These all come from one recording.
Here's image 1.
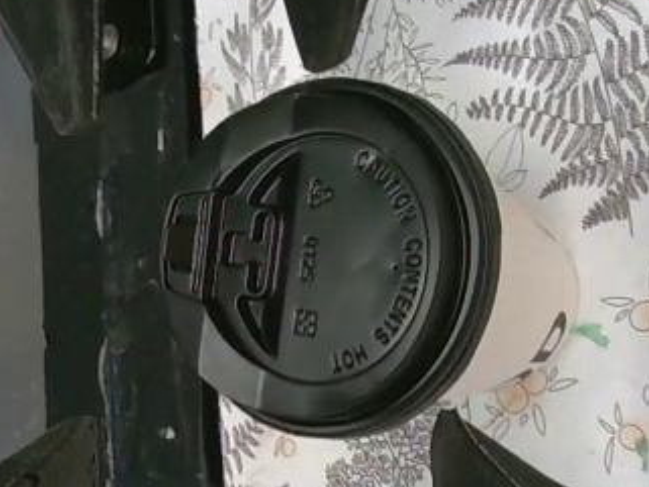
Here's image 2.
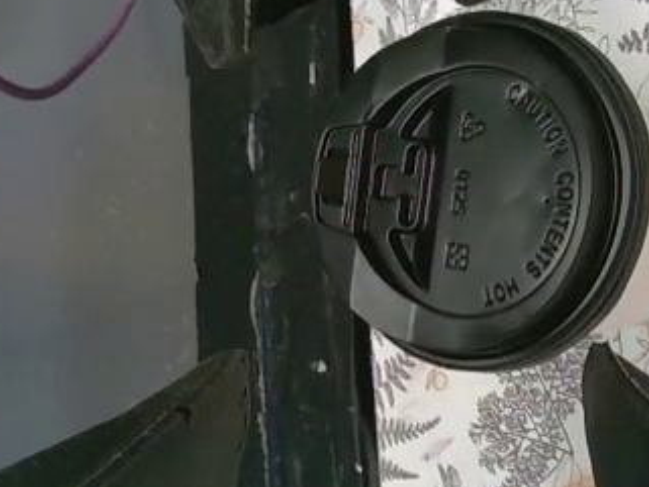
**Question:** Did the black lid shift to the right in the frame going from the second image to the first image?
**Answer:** no

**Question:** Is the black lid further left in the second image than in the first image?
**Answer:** no

